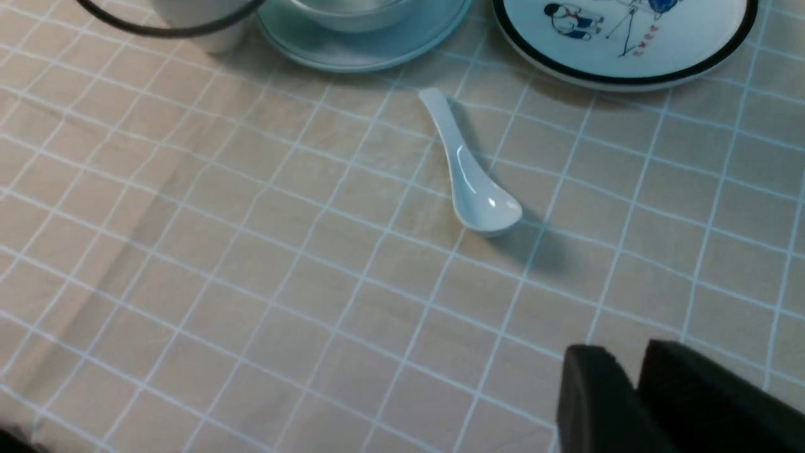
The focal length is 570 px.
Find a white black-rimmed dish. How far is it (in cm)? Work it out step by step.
Position in the image: (610, 44)
Opposite edges: (512, 45), (739, 45)
Size in the image = 739 - 512 = 227 px
Actual size ≈ 15.7 cm
Depth = focal length × actual size / size in the image = 570 × 15.7 / 227 = 39.4 cm
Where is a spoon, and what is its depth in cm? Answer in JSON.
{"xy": [487, 208], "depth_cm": 38.8}
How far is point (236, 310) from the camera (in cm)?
37.8
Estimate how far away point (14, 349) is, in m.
0.382
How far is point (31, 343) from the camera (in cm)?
38.3
